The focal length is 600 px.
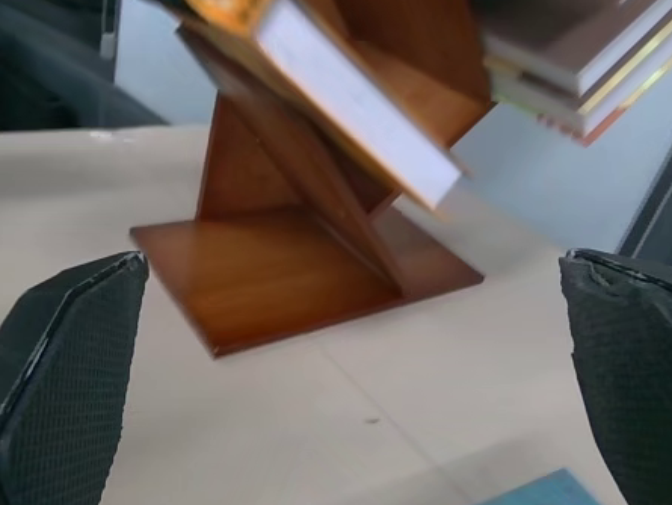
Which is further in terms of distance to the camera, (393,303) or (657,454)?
(393,303)

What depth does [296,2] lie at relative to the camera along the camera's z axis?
279mm

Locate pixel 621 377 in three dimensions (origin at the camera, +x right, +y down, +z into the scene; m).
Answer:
(0.039, 0.017, 0.085)

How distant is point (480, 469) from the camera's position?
1.307 feet

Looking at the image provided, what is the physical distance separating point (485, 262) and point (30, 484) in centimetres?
60.7

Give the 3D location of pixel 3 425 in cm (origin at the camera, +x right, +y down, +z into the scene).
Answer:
(-3.4, 1.8, 6.0)

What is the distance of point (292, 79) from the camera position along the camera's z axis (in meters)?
0.298

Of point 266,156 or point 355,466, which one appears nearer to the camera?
point 355,466

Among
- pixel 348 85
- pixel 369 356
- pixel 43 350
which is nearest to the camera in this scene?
pixel 43 350

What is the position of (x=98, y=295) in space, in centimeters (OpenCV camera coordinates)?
(-3.4, 0.6, 8.3)

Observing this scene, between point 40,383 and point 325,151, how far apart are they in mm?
347

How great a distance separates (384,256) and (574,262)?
0.382 metres

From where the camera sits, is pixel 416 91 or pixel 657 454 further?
pixel 416 91

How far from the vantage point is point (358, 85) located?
1.040 feet

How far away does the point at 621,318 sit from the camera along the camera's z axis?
0.085 metres

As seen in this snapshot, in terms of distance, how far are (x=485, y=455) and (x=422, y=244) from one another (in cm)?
25.8

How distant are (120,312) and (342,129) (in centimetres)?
25.3

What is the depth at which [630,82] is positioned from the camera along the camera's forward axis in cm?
40.2

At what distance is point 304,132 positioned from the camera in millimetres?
383

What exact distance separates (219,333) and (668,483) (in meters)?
0.375

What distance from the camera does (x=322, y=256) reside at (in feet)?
1.795

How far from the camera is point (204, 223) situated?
1.790 ft

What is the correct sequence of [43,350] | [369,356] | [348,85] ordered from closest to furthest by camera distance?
[43,350] < [348,85] < [369,356]
